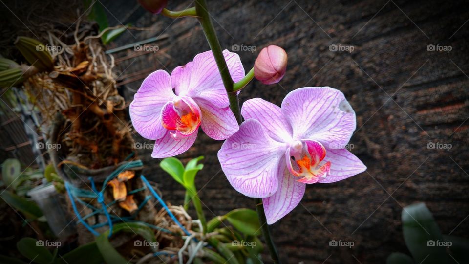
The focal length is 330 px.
| pixel (152, 0) depth estimate (metres) | 0.16 |
| the pink flower bud at (270, 65) distance from viewpoint (metres) | 0.18 |
| the pink orchid flower at (291, 147) depth (from camera) (metres) | 0.21 |
| the orchid lip at (307, 161) z distance from camera (metres) | 0.20 |
| the orchid petal at (252, 160) distance from viewpoint (metres) | 0.21 |
| the orchid petal at (252, 160) ↔ the orchid lip at (307, 161) distance (metres) | 0.03 |
